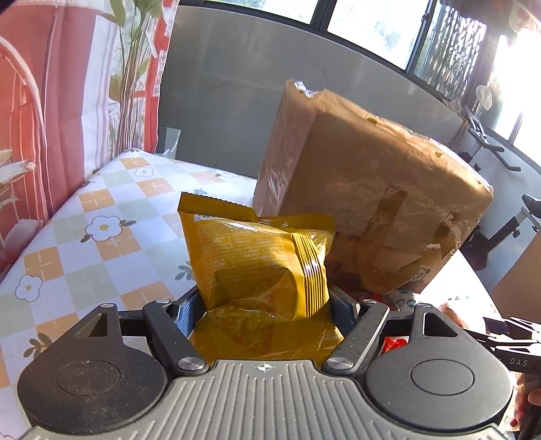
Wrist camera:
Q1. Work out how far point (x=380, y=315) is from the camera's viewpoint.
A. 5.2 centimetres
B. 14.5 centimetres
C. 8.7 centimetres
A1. C

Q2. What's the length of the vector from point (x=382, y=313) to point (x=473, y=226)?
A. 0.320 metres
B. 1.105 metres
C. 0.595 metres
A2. A

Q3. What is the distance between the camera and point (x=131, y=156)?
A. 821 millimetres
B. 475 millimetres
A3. B

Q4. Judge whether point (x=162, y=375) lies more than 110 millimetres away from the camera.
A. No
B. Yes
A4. A

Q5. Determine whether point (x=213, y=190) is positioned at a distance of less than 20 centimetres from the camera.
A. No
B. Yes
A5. A

